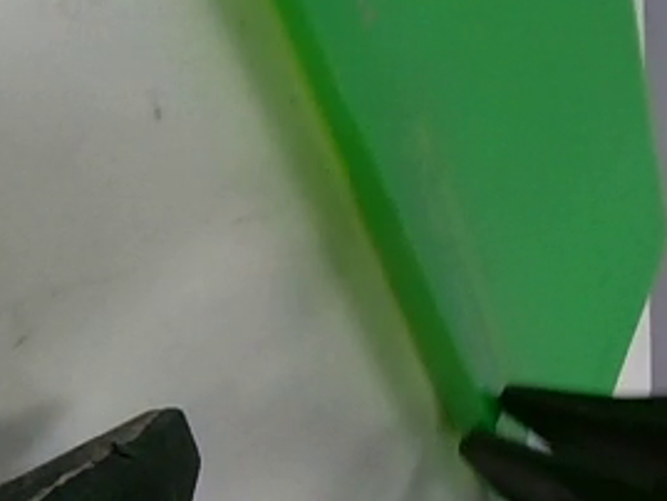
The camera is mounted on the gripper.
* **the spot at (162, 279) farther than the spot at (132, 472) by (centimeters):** 5
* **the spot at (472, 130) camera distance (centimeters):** 28
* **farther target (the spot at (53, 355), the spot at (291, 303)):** spot at (291, 303)
